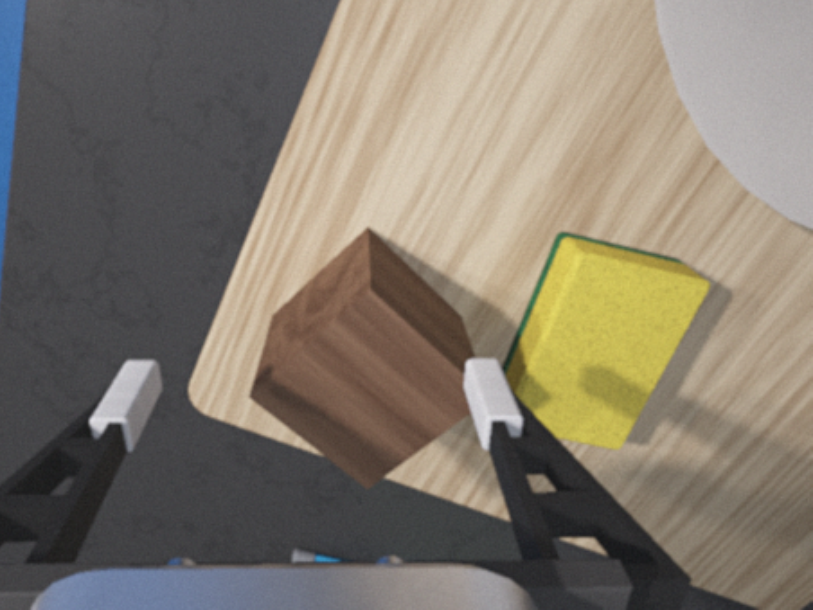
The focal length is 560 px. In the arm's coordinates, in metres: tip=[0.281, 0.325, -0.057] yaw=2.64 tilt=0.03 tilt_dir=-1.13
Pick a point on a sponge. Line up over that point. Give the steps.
Sponge: pixel (599, 337)
Spot straight below the gripper: (318, 336)
Gap right in the image ≈ 0.110 m
Gap up in the image ≈ -0.020 m
Image right, in the arm's axes = (cos(yaw), sin(yaw)) = (cos(2.64), sin(2.64)) = (-0.877, 0.481)
Image up, in the arm's axes = (-sin(yaw), cos(yaw)) = (-0.481, -0.877)
Move = gap right × image right + gap up × image up = 0.110 × (-0.877, 0.481) + (-0.020) × (-0.481, -0.877) = (-0.087, 0.070) m
Target = tip + move = (0.281, 0.325) + (-0.087, 0.070) = (0.194, 0.395) m
Length of the move = √((-0.087)² + 0.070²) = 0.112 m
Lined up to begin with (within 0.02 m)? 0.112 ≥ 0.02, so no
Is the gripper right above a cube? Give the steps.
Cube: pixel (366, 362)
Spot straight below the gripper: (318, 336)
Gap right in the image ≈ 0.016 m
Gap up in the image ≈ -0.009 m
Image right, in the arm's axes = (cos(yaw), sin(yaw)) = (cos(2.64), sin(2.64)) = (-0.877, 0.481)
Image up, in the arm's axes = (-sin(yaw), cos(yaw)) = (-0.481, -0.877)
Move = gap right × image right + gap up × image up = 0.016 × (-0.877, 0.481) + (-0.009) × (-0.481, -0.877) = (-0.010, 0.016) m
Target = tip + move = (0.281, 0.325) + (-0.010, 0.016) = (0.271, 0.341) m
Length of the move = √((-0.010)² + 0.016²) = 0.019 m
Lined up (within 0.02 m)? 0.019 < 0.02, so yes
